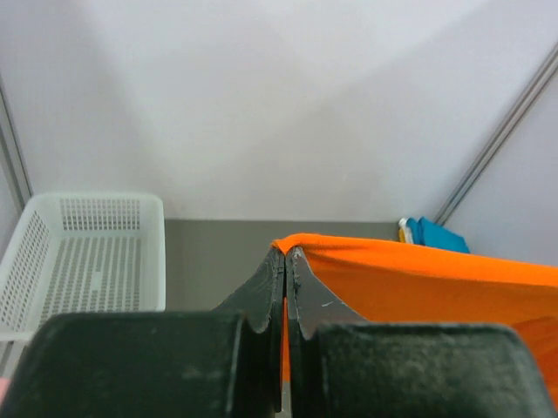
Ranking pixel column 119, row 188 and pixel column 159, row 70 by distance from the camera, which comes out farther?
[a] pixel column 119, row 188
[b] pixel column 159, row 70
a
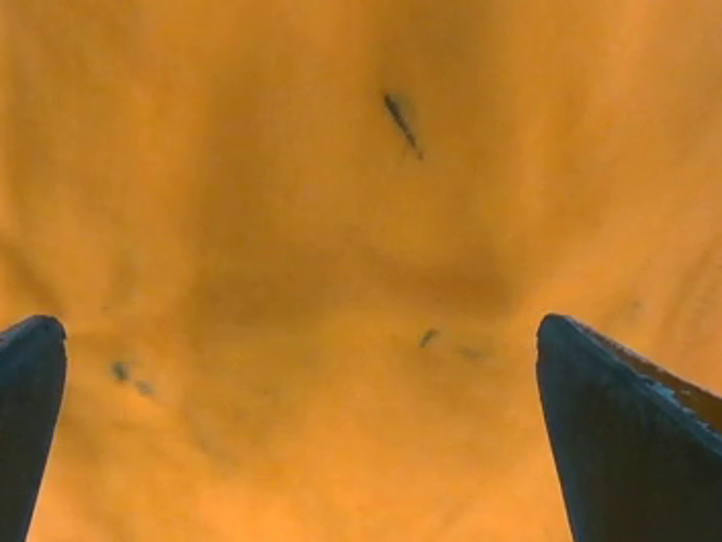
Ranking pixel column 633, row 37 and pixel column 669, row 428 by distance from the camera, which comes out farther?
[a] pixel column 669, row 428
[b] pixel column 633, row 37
b
